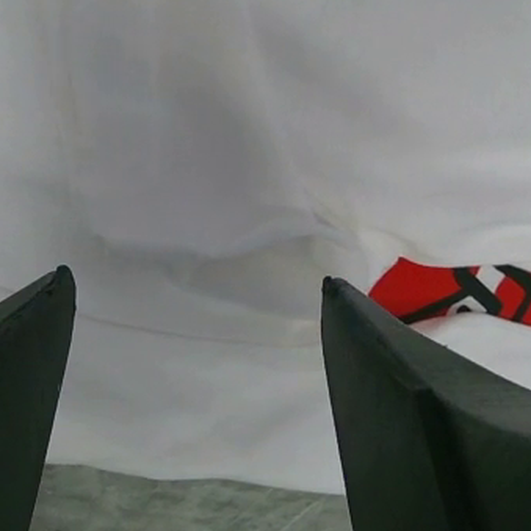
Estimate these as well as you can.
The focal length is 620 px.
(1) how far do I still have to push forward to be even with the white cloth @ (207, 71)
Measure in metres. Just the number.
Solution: 0.075
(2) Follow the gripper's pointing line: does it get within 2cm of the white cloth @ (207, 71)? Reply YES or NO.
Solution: YES
